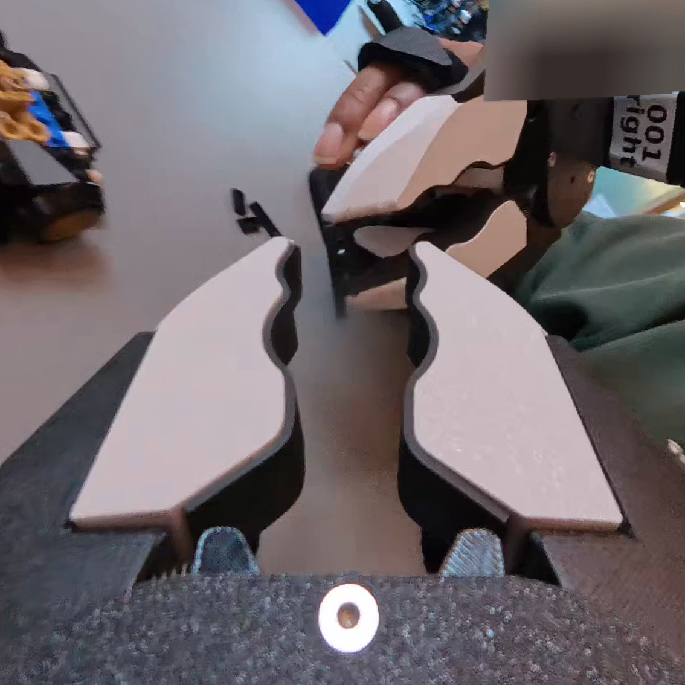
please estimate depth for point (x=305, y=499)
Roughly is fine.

about 22 cm

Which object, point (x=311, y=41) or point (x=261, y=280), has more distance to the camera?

point (x=311, y=41)

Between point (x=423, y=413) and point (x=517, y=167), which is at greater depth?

point (x=517, y=167)

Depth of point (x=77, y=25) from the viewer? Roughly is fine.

about 23 cm

